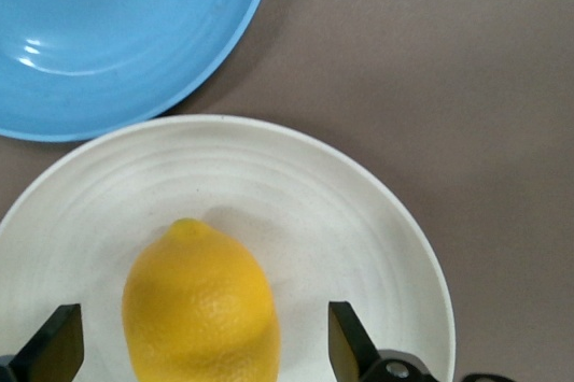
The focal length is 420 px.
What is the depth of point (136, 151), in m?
0.185
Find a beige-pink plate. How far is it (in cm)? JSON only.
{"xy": [349, 223], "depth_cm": 19.2}
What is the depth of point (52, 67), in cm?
19.8
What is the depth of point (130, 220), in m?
0.205
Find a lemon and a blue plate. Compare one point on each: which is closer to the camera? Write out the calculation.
Lemon: at (200, 320), depth ≈ 15.3 cm
Blue plate: at (81, 6), depth ≈ 19.5 cm
Compare the depths: 15.3 < 19.5
Closer: lemon
